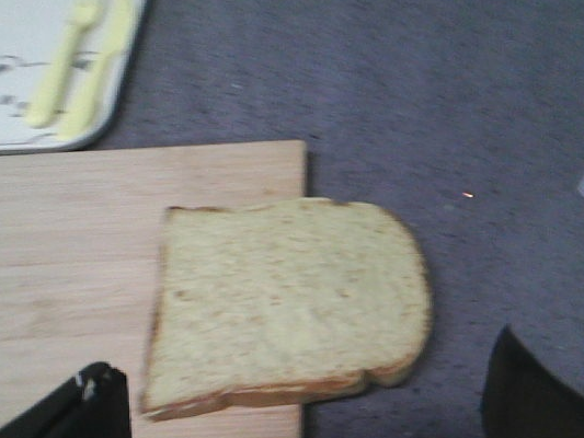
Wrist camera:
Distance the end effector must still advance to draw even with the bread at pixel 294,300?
approx. 15.5 cm
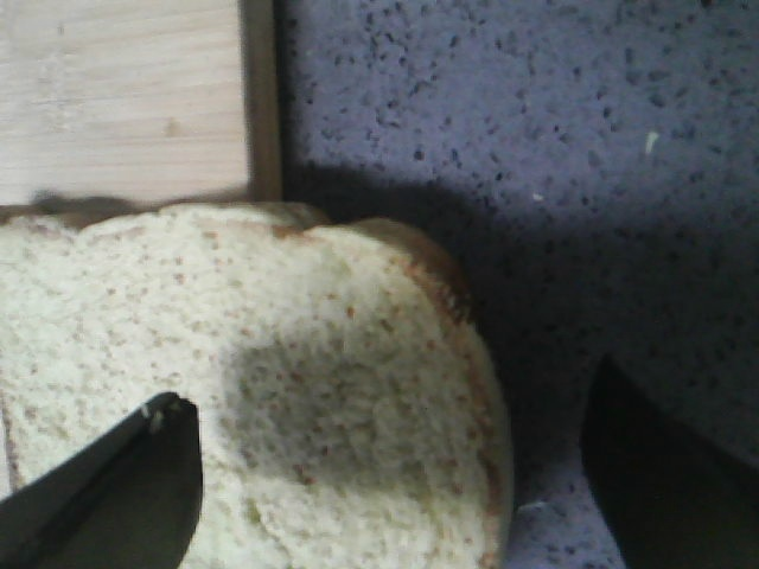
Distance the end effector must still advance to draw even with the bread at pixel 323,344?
approx. 1.6 cm
